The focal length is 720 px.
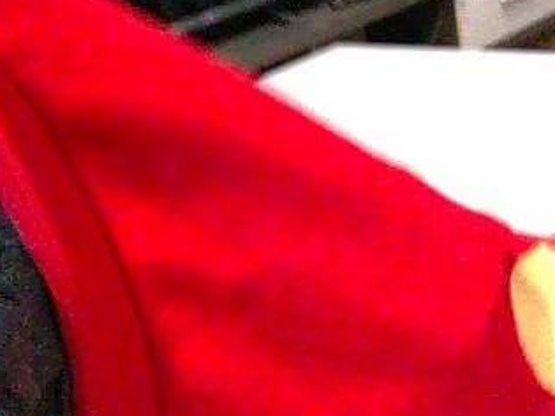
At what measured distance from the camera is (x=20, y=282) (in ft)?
0.247

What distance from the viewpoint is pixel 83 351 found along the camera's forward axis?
81 millimetres

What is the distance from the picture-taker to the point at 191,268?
10.4 centimetres

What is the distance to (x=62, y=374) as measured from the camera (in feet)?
0.259

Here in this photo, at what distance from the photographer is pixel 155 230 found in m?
0.106

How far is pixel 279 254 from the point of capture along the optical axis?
0.117m

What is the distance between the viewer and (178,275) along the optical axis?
10.3cm

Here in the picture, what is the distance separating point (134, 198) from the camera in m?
0.105
